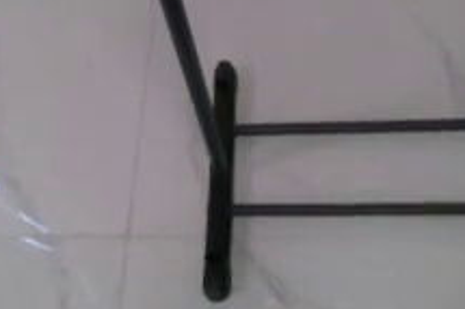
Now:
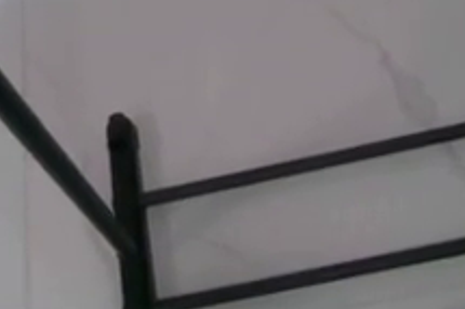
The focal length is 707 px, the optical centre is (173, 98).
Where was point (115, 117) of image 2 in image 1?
[223, 64]
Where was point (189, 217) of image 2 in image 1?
[269, 149]
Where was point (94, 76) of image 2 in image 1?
[208, 27]
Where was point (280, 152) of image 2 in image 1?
[348, 112]
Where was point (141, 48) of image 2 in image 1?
[250, 12]
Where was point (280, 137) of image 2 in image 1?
[350, 101]
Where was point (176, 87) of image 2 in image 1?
[273, 48]
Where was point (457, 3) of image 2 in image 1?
out of view
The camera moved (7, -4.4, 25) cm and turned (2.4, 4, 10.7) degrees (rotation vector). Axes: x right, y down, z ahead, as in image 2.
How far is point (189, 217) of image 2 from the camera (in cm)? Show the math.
Match in image 1: (269, 149)
Lens distortion: small
With the camera's turn undone = (269, 149) rotated by (-2.4, -4, -10.7) degrees = (230, 164)
Disparity in y = 164 - 217 = -53 px
Pixels from centre = 164 - 98 = 66 px
Depth = (focal length × move down - pixels from centre × move ahead) / disparity = (707 × (-4.4) - 66 × 25) / (-53) = (-3110.8 - 1650) / (-53) = -4760.8 / (-53) = 89.8 cm
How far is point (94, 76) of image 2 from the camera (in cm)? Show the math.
Match in image 1: (208, 27)
Lens distortion: small
With the camera's turn undone = (208, 27) rotated by (-2.4, -4, -10.7) degrees = (148, 56)
Disparity in x = 148 - 94 = 54 px
Pixels from centre = 148 - 173 = -25 px
Depth = (focal length × move right - pixels from centre × move ahead) / disparity = (707 × 7 - (-25) × 25) / 54 = (4949 - (-625)) / 54 = 5574 / 54 = 103.2 cm
